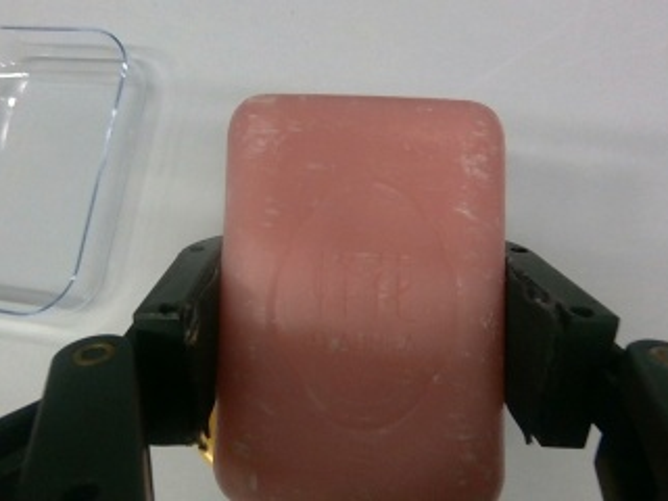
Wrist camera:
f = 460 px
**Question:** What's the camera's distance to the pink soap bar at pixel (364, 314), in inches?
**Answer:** 3 inches

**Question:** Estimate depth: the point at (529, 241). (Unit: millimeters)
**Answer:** 193 millimeters

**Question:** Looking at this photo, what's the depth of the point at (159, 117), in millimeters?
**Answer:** 219 millimeters

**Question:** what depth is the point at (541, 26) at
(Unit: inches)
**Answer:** 8 inches

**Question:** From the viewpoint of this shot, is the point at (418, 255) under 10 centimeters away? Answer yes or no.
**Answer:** yes

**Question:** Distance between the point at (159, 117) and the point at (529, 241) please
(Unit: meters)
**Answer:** 0.18 meters

